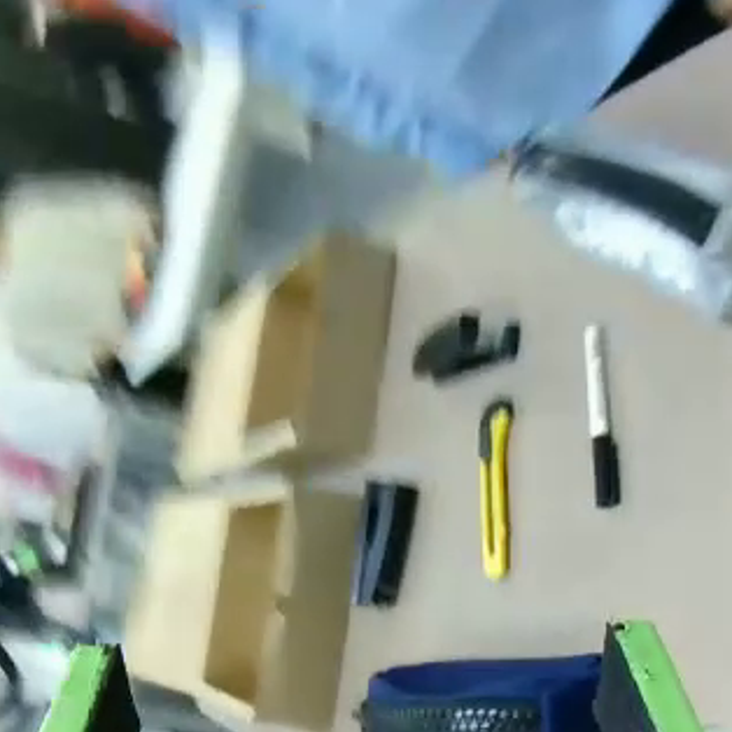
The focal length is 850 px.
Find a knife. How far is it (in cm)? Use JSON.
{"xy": [497, 493], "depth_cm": 65.3}
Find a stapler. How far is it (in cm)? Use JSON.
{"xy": [390, 542], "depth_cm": 76.4}
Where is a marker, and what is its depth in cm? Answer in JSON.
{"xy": [600, 413], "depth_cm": 56.2}
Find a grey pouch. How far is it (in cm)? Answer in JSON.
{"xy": [665, 220], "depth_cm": 44.2}
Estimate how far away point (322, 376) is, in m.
0.873
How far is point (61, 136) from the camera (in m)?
5.040
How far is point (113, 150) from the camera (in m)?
5.217
